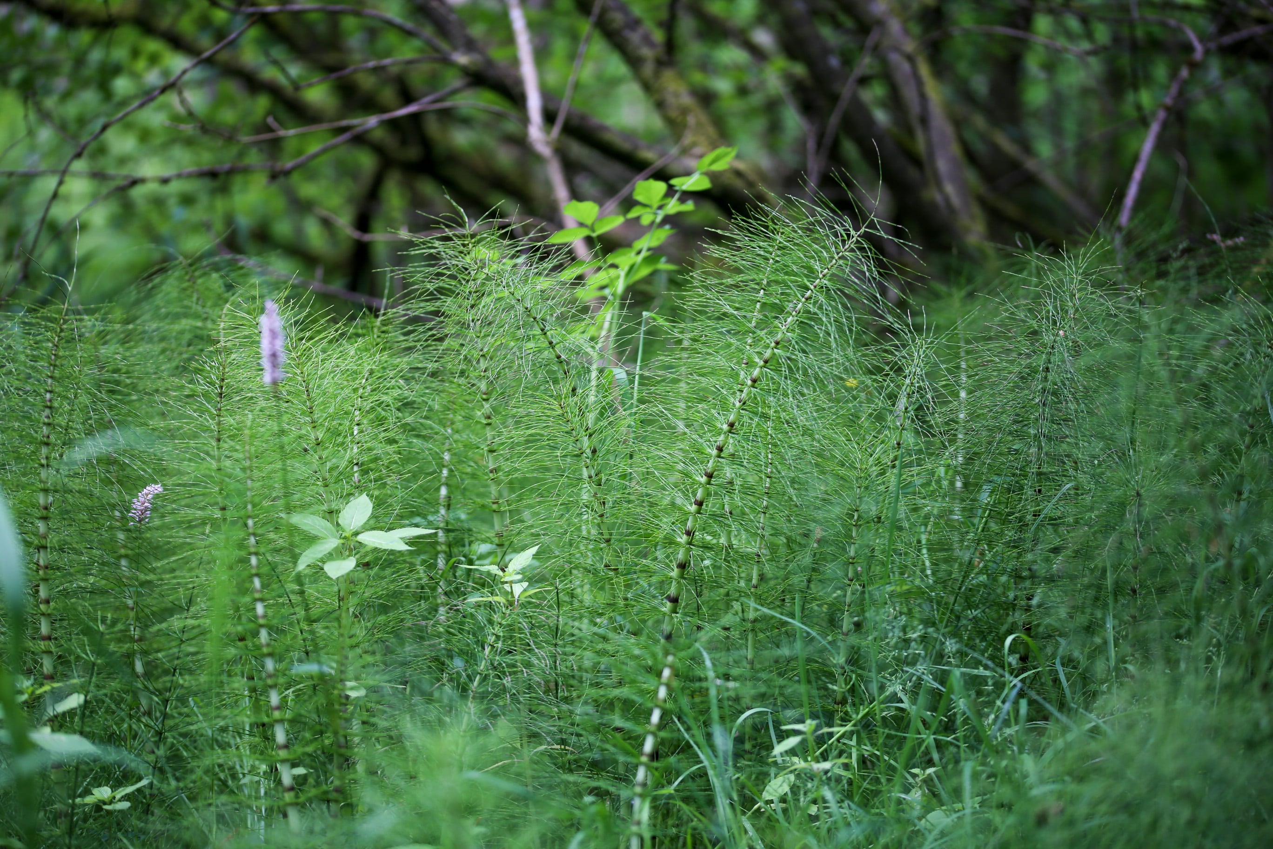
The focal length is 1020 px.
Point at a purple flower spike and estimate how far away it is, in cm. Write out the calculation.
Pixel: (271, 345)
Edge pixels: (270, 300), (272, 385)
Apparent size = √((272 − 270)² + (385 − 300)²) = 85 px
True size ≈ 7.4 cm
Distance from the camera = focal length × true size ÷ apparent size = 1020 × 7.4 ÷ 85 = 88.8 cm
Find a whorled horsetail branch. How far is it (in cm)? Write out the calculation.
Pixel: (266, 640)
Edge pixels: (247, 434), (293, 827)
Apparent size = √((293 − 247)² + (827 − 434)²) = 396 px
True size ≈ 36.2 cm
Distance from the camera = focal length × true size ÷ apparent size = 1020 × 36.2 ÷ 396 = 93.2 cm
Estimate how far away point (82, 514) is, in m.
1.201
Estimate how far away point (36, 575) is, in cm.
106.2
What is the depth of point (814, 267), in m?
1.110
